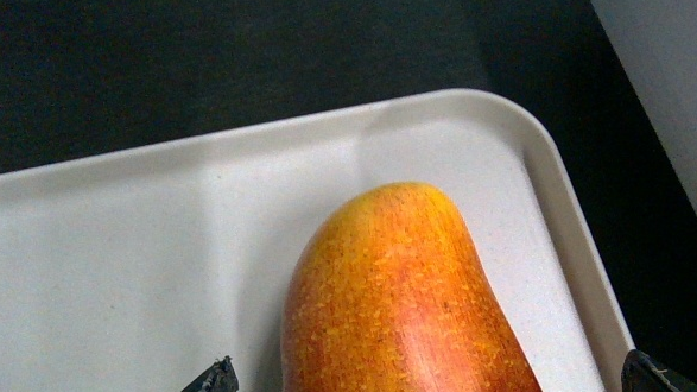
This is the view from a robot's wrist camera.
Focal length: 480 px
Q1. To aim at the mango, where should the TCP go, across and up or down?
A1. 0.2 cm to the left and 0.4 cm up

